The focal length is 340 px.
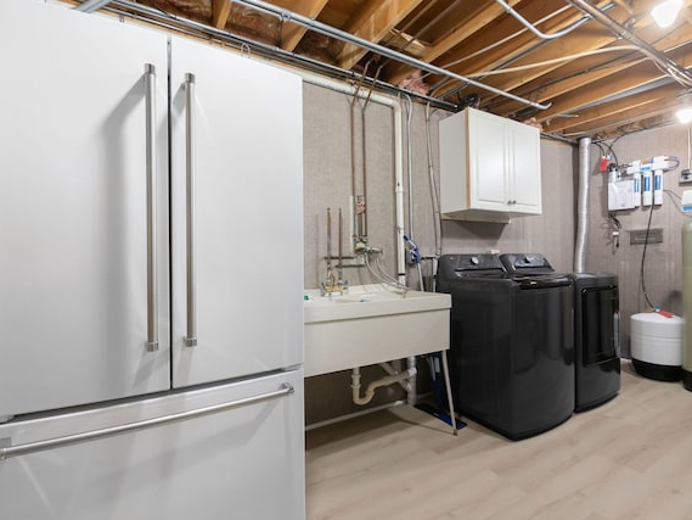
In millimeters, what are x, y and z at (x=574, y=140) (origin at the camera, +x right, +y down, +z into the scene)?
(2518, -1315, 3823)

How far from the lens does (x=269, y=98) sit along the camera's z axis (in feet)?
3.88

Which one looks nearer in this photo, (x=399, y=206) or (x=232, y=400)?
(x=232, y=400)

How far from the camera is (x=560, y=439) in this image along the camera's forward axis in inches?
81.1

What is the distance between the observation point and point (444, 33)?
7.19 ft

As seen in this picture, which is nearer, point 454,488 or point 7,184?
point 7,184

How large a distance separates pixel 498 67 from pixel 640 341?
2.63 metres

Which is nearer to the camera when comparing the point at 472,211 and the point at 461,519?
the point at 461,519

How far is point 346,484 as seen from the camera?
1690mm

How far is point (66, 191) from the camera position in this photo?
35.3 inches

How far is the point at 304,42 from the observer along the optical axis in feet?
7.22

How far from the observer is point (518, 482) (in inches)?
65.7

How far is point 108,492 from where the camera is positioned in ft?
3.10

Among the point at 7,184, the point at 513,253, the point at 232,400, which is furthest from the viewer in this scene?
the point at 513,253

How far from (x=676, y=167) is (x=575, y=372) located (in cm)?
235

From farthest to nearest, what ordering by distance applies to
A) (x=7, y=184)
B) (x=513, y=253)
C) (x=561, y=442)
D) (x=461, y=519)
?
(x=513, y=253), (x=561, y=442), (x=461, y=519), (x=7, y=184)

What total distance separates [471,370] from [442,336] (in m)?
0.41

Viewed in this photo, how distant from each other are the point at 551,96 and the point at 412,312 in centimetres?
230

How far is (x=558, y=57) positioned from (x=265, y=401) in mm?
2693

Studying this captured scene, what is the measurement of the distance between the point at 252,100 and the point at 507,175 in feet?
7.35

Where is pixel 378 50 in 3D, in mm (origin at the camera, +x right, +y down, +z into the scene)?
(190, -1214, 2001)

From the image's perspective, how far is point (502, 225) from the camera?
3.22 m

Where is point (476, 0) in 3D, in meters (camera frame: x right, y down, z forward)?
(0.74, -1.48, 1.97)
